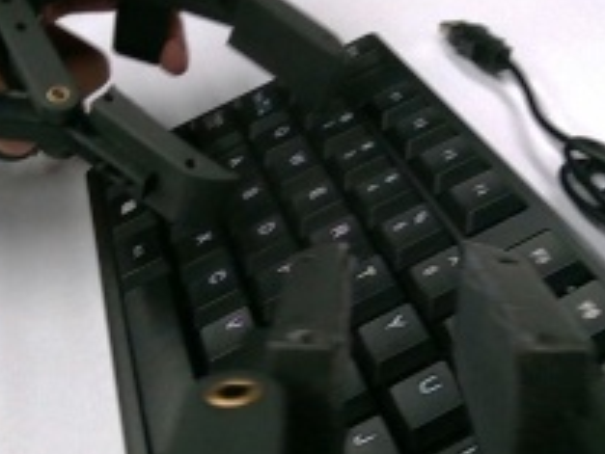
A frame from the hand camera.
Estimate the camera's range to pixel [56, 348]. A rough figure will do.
8 inches

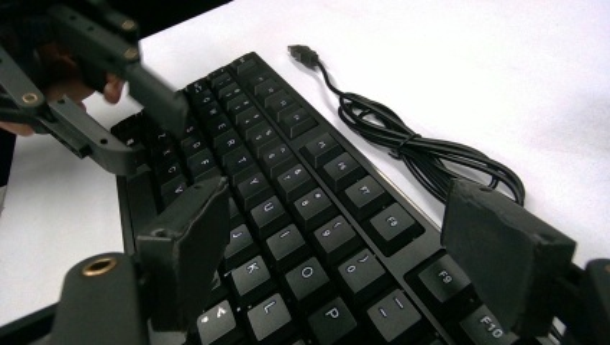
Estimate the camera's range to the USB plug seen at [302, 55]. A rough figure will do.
10 inches

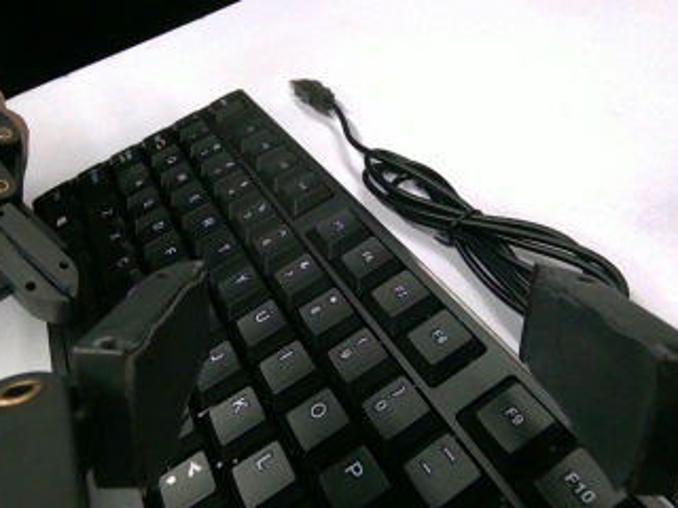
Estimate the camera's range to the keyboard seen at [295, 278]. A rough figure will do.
6 inches

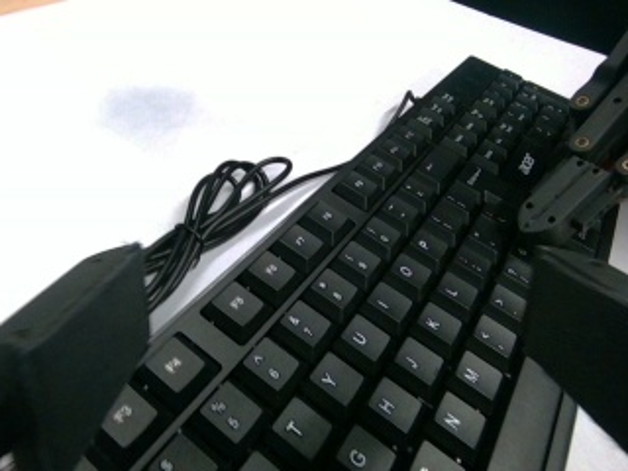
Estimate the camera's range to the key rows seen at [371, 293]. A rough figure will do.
6 inches

